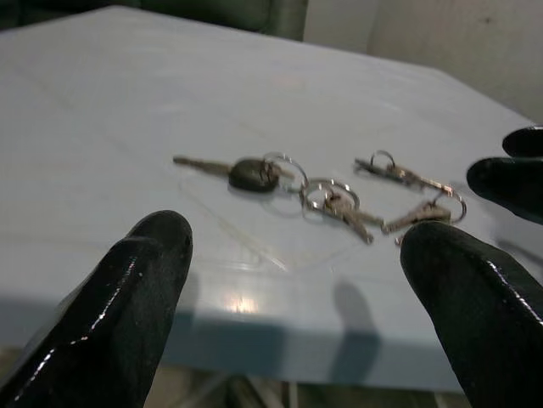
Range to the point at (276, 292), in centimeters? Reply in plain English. Seen from the camera, the point at (276, 292) lies at a depth of 16.1 centimeters.
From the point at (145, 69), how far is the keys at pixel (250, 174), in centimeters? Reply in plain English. The 3D distance between the point at (145, 69) and the keys at pixel (250, 174) comes to 26.4 centimeters.
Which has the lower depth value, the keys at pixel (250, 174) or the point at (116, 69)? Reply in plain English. Of the two, the keys at pixel (250, 174) and the point at (116, 69), the one nearest the camera is the keys at pixel (250, 174).
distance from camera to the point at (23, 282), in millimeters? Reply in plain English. The point at (23, 282) sits 141 millimeters from the camera.
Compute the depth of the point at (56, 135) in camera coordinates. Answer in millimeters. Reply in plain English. The range from the camera to the point at (56, 135) is 242 millimeters.
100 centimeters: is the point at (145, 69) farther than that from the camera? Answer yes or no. No.
